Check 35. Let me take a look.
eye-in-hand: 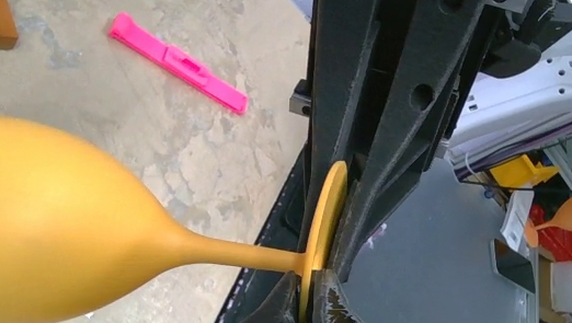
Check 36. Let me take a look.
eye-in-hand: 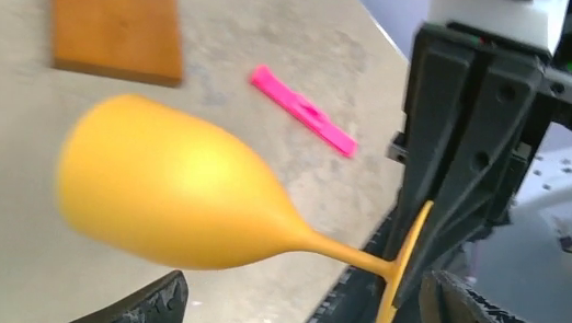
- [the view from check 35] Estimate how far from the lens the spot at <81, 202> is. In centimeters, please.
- 15 cm from the camera.
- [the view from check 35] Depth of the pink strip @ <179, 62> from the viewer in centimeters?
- About 52 cm from the camera.
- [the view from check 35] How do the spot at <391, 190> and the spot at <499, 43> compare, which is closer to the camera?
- The spot at <391, 190> is closest.
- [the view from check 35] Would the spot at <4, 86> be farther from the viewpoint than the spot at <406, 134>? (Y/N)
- Y
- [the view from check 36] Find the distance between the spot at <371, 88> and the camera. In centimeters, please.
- Roughly 70 cm from the viewpoint.
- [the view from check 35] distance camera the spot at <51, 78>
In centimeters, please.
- The camera is 44 cm from the spot at <51, 78>.
